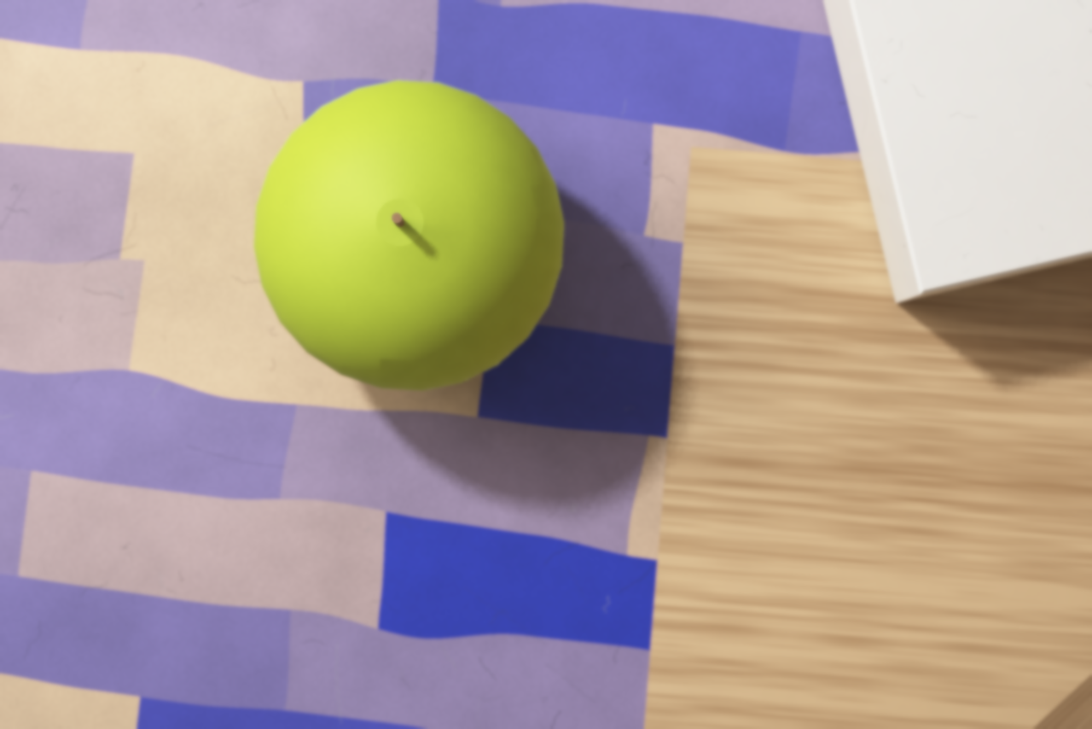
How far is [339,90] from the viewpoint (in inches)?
22.21

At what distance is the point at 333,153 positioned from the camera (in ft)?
1.627

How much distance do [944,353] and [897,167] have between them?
63 millimetres

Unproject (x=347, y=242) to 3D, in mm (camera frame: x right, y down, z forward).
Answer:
(-48, -30, 491)

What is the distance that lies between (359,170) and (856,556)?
17.8cm

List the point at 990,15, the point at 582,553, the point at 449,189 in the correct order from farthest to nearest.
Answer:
the point at 582,553 > the point at 990,15 > the point at 449,189

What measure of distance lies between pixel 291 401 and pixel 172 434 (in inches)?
1.34

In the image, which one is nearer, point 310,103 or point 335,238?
point 335,238

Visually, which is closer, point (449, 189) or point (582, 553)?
point (449, 189)

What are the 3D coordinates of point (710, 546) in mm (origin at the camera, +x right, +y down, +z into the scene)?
(45, 50, 560)

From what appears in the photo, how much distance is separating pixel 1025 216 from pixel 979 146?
0.022 meters

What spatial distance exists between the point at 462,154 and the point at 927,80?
0.125m

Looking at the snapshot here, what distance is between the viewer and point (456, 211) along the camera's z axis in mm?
491

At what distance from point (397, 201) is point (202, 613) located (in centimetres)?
14.1

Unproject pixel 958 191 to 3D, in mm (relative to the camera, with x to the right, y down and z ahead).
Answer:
(106, -45, 525)

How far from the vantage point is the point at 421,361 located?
0.503 meters

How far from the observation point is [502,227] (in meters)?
0.495

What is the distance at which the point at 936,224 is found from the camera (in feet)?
1.720

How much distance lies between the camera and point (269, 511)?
1.839 ft

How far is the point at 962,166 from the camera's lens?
525 mm

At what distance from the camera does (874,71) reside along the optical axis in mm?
526

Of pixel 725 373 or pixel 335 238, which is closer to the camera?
pixel 335 238

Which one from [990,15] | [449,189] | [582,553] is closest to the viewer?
[449,189]
